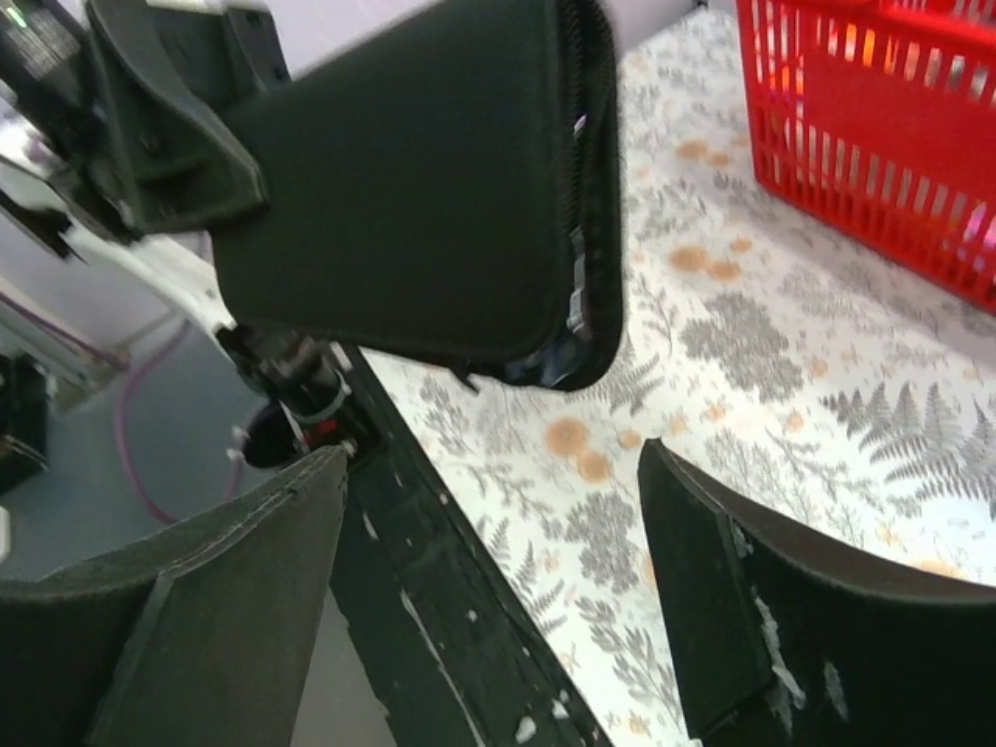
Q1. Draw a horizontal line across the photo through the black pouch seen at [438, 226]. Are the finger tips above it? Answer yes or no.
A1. No.

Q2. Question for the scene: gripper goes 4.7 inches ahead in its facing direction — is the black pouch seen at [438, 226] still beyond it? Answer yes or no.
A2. no

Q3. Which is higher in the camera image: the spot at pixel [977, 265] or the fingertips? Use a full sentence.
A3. The spot at pixel [977, 265] is higher in the camera image.

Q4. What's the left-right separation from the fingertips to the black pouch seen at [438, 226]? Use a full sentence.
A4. With respect to the gripper tips, the lateral displacement of the black pouch seen at [438, 226] is 0.014 meters left.

